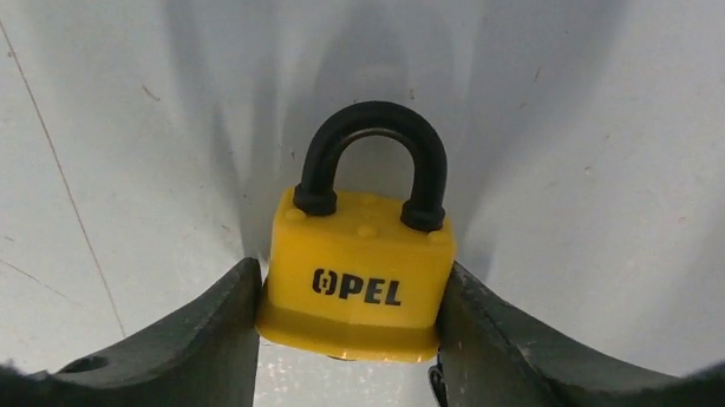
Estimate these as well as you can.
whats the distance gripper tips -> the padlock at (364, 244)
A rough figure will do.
roughly 3 cm
